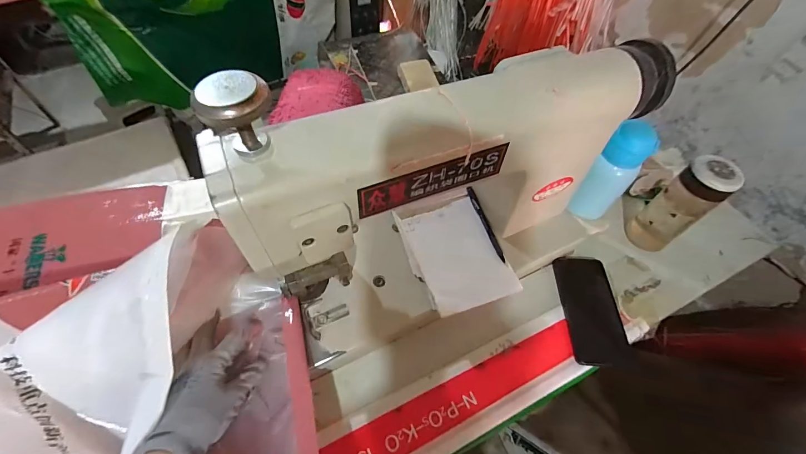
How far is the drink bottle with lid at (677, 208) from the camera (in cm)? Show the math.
Edges: (630, 242), (732, 161)
Physical span ≈ 20.7 cm
Span in pixels = √((732 - 630)² + (242 - 161)²) = 130 px
Focal length ≈ 350 px
Depth = focal length × physical span / span in pixels = 350 × 20.7 / 130 = 55.7 cm
